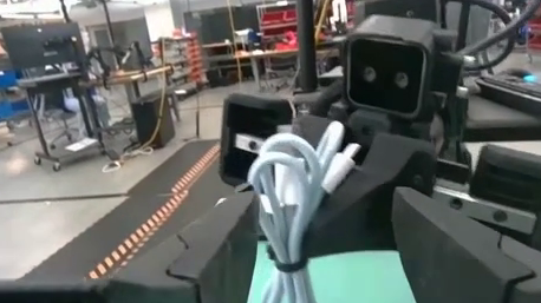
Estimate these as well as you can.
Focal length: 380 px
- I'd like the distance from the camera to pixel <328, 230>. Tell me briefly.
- Approximately 0.15 meters.
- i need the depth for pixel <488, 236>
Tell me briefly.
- About 0.07 meters from the camera.
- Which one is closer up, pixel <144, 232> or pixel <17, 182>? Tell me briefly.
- Pixel <144, 232>.
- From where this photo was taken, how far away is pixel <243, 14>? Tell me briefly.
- Somewhere near 5.51 meters.
